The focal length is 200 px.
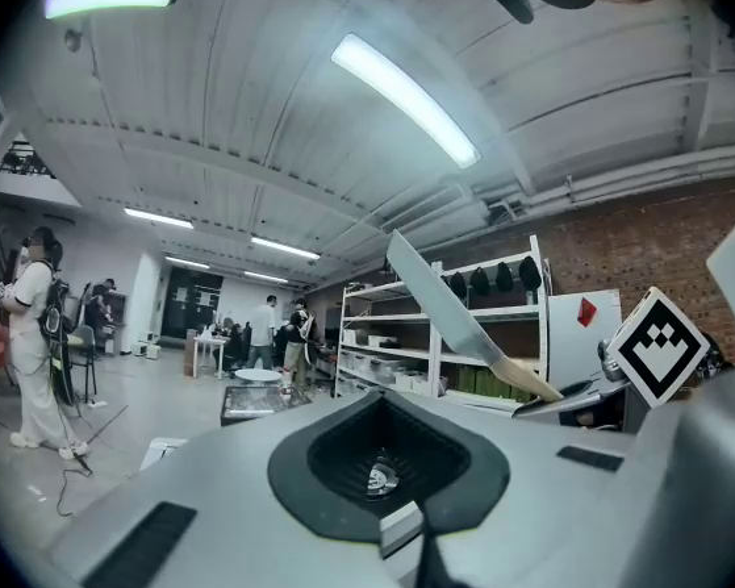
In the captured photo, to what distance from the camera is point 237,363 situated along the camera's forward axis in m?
3.810

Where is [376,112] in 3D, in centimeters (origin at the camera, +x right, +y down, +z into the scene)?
(5.2, -148.8, 129.5)

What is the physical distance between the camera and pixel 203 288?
5.231 m

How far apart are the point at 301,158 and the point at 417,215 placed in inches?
60.21

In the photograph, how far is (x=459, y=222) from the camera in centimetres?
217.9

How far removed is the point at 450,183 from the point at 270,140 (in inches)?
70.21

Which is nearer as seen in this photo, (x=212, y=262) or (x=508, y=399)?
(x=508, y=399)

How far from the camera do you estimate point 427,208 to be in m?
2.308

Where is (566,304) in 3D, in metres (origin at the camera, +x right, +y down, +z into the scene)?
(1.418, 0.070, 1.040)

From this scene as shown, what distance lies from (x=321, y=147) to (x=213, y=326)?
4912mm

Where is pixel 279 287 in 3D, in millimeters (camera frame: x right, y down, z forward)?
(-2789, -212, 6045)

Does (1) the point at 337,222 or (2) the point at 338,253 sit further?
(2) the point at 338,253

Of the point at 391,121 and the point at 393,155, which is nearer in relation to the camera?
the point at 391,121

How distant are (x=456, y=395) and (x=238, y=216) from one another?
4131 millimetres

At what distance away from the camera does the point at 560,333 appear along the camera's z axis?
3.413 feet

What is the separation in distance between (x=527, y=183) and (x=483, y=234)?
2.809 feet

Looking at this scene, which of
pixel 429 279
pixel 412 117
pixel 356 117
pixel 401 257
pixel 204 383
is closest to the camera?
pixel 429 279

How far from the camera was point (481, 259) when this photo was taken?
223.6 cm

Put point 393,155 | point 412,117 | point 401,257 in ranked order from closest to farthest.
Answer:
1. point 401,257
2. point 412,117
3. point 393,155

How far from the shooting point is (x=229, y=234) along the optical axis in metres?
3.498

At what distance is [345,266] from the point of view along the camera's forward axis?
5053 millimetres

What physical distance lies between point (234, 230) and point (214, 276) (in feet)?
9.366

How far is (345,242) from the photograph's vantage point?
12.580 ft
